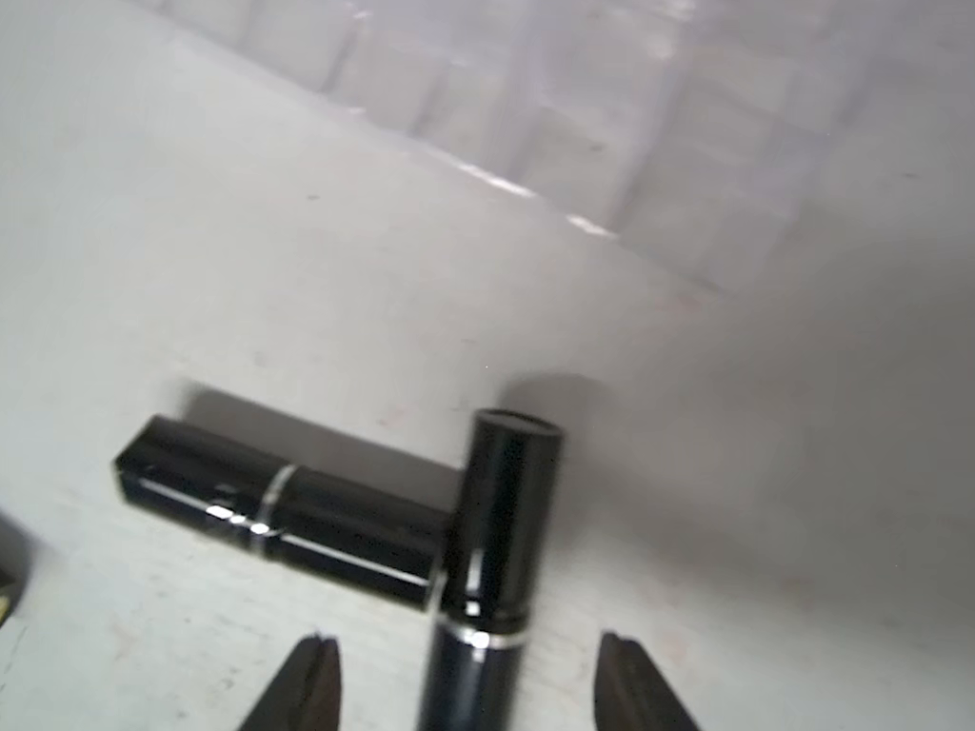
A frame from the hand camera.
Question: Please find the distance between the black lipstick @ (503, 504) and the gripper's fingertips. In centimeters, please.
Answer: Roughly 3.9 centimeters.

